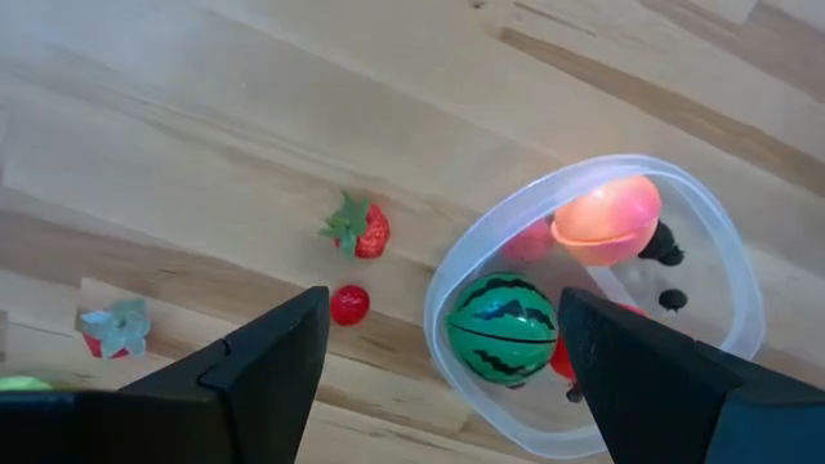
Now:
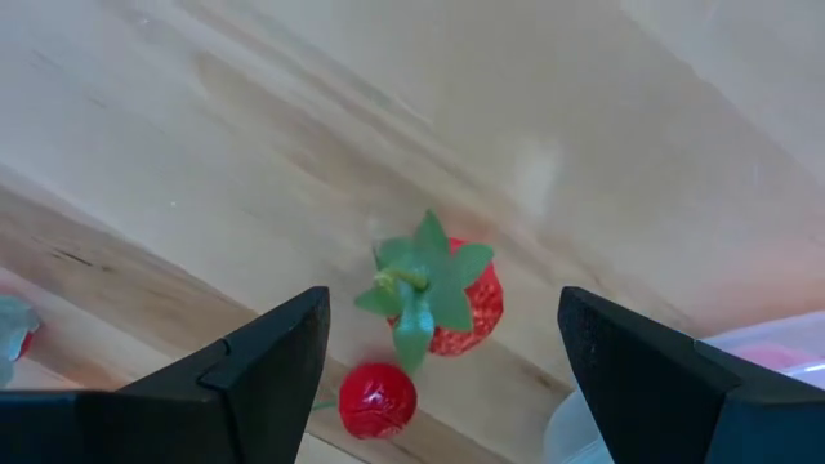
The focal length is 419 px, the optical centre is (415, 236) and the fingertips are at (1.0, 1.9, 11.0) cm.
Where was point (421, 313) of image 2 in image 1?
[350, 236]
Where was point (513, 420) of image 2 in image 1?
[416, 297]
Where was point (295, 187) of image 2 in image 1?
[283, 200]
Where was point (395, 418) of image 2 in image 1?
[359, 310]
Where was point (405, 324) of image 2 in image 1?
[346, 242]
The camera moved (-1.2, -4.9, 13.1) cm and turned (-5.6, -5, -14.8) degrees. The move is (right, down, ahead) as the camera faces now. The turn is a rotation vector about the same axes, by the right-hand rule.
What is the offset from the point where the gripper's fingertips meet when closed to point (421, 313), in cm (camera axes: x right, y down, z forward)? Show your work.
Same point in image 1: (350, 236)
Lens distortion: small
Without the rotation = (350, 236) rotated by (5.6, 5, 14.8) degrees = (394, 184)
Disparity in y = 184 - 313 = -129 px
Pixels from centre = 184 - 236 = -52 px
Depth = (focal length * move down - pixels from centre * move ahead) / disparity = (419 * (-4.9) - (-52) * 13.1) / (-129) = (-2053.1 - (-681.2)) / (-129) = -1371.9 / (-129) = 10.6 cm
Right of the camera = (x - centre x) * depth / focal length = (421 - 415) * 10.6 / 419 = 0.2 cm
Down from the camera = (y - centre y) * depth / focal length = (313 - 236) * 10.6 / 419 = 1.9 cm
Offset = (right, down, depth) - fingertips = (0.2, 1.9, 10.6) - (1.0, 1.9, 11.0) = (-0.8, 0.0, -0.4) cm
Between the fingers? yes
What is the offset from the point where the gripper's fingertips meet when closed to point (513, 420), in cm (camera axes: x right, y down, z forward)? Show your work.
Same point in image 1: (416, 297)
Lens distortion: small
Without the rotation = (416, 297) rotated by (5.6, 5, 14.8) degrees = (442, 259)
Disparity in y = 259 - 420 = -161 px
Pixels from centre = 259 - 236 = 23 px
Depth = (focal length * move down - pixels from centre * move ahead) / disparity = (419 * (-4.9) - 23 * 13.1) / (-161) = (-2053.1 - 301.3) / (-161) = -2354.4 / (-161) = 14.6 cm
Right of the camera = (x - centre x) * depth / focal length = (513 - 415) * 14.6 / 419 = 3.4 cm
Down from the camera = (y - centre y) * depth / focal length = (420 - 236) * 14.6 / 419 = 6.4 cm
Offset = (right, down, depth) - fingertips = (3.4, 6.4, 14.6) - (1.0, 1.9, 11.0) = (2.4, 4.5, 3.6) cm
Between the fingers? no
